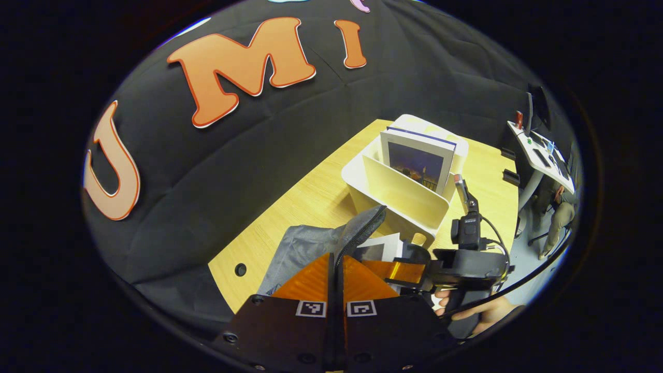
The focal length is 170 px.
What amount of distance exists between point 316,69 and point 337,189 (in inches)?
18.70

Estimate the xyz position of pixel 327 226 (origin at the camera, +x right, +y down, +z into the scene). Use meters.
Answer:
(-0.012, 0.126, 0.492)

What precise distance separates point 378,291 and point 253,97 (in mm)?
469

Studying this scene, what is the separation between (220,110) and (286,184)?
388 millimetres

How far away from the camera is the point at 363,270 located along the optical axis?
0.356 feet

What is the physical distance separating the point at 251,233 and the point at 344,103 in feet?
2.219

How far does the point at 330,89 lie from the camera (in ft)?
1.621

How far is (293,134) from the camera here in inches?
19.82

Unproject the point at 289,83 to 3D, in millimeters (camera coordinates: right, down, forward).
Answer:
(-118, -340, 367)

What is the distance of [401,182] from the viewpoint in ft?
1.217

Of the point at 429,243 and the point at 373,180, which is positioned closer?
the point at 429,243

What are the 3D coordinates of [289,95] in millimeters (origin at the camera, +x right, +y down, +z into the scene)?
(-120, -311, 399)

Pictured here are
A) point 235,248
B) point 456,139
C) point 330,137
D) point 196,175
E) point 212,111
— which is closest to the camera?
point 212,111

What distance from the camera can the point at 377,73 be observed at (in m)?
0.612

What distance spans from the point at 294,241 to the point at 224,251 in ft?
1.100

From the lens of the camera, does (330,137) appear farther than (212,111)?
Yes

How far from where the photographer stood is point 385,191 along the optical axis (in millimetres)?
448

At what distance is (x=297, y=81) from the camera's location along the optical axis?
37.8 cm

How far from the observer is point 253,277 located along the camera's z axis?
0.417 metres

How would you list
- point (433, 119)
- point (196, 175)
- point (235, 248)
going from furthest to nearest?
1. point (433, 119)
2. point (235, 248)
3. point (196, 175)

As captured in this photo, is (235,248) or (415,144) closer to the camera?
(415,144)

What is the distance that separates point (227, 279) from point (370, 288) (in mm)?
593

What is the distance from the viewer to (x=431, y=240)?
26.9cm
